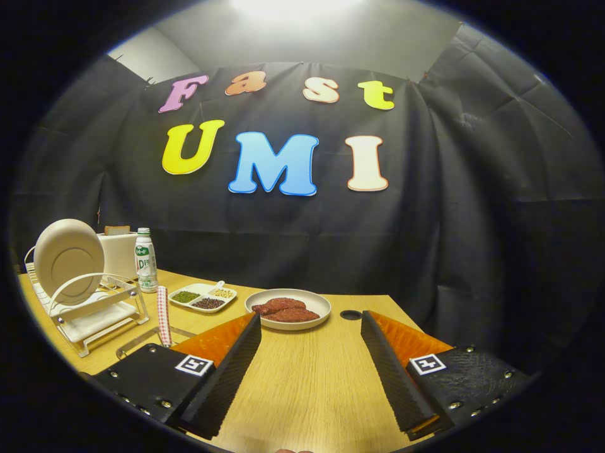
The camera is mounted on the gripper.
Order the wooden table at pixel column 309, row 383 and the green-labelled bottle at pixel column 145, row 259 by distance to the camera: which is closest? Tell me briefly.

The wooden table is closest.

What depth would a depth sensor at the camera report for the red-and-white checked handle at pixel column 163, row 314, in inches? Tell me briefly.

About 6.8 inches from the camera.

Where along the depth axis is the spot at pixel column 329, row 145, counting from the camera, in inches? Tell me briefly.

Maybe 30.7 inches.

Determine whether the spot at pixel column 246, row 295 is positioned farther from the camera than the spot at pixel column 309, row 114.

no

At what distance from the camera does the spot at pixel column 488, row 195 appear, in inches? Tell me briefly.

19.1 inches, roughly.

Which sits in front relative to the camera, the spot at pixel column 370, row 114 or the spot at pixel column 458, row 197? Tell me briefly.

Looks like the spot at pixel column 458, row 197.

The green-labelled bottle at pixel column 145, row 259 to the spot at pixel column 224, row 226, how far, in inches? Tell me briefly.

Roughly 14.8 inches in a straight line.

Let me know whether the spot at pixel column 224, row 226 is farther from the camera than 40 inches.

no

